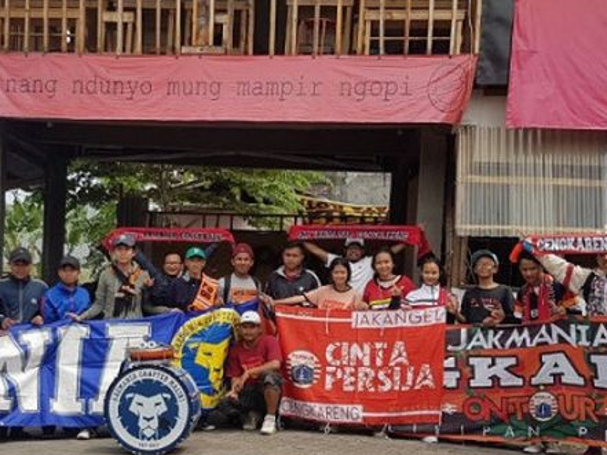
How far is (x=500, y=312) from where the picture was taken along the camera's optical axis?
28.4 feet

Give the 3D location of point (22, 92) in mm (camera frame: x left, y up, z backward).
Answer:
(3459, 1666, -12138)

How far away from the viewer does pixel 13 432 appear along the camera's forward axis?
343 inches

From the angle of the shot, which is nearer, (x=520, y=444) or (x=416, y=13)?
(x=520, y=444)

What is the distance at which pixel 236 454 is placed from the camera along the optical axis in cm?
769

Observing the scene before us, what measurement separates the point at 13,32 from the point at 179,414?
7097 millimetres

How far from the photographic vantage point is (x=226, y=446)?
8048 millimetres

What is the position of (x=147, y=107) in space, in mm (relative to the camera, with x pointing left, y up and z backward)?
(1893, 1458, -12094)

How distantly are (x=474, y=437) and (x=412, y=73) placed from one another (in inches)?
191

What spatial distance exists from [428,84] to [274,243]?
20.8ft

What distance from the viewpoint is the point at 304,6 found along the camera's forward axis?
12.9 meters

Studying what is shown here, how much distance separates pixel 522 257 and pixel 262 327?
7.81ft

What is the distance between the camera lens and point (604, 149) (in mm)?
12030

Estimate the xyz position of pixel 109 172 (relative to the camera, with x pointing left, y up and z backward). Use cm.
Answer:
(420, 120, -2143)

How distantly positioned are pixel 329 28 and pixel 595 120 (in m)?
3.62

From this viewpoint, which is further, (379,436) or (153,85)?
(153,85)

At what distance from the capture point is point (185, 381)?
25.3 feet

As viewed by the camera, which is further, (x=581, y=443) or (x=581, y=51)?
(x=581, y=51)

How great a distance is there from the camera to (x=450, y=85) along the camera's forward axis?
11.8 metres

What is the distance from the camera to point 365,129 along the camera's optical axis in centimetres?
1419

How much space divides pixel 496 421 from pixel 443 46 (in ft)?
20.1
